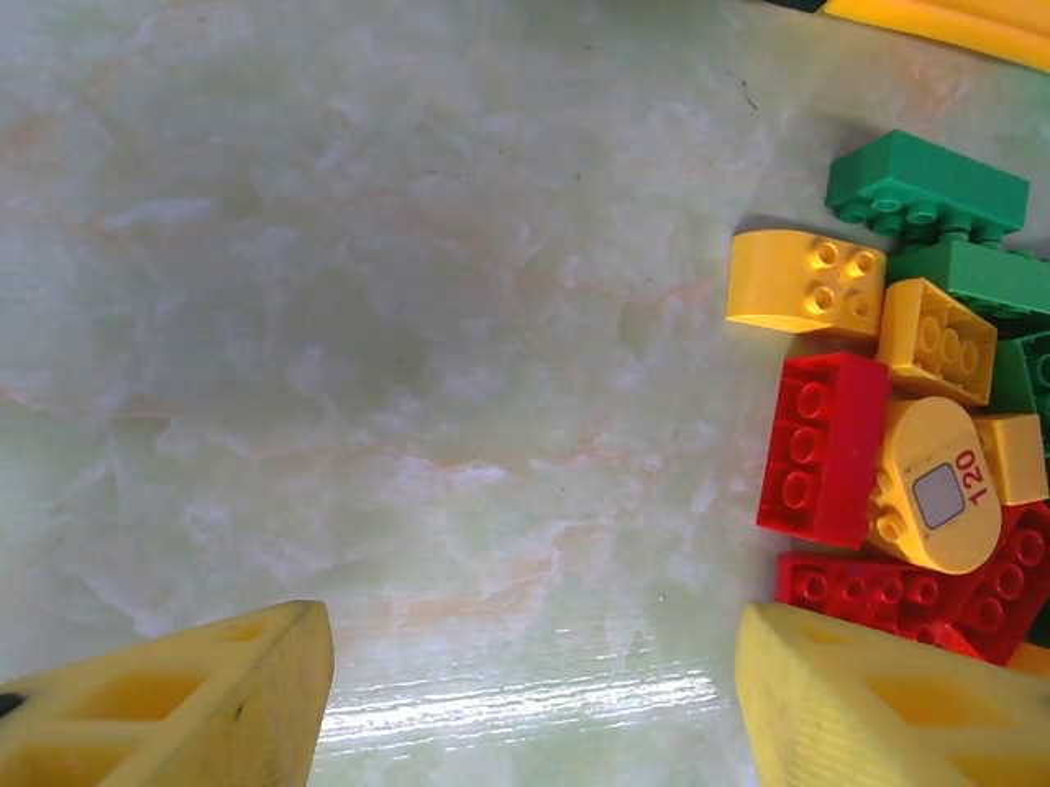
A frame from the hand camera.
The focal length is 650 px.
**The gripper's maximum opening is 46 millimeters. Is the red lego at pixel (832, 397) narrow enough to go between the fingers? Yes or no?**
yes

**Does the red lego at pixel (832, 397) need to be pushed right or left to be horizontally centred in the photo?**
left

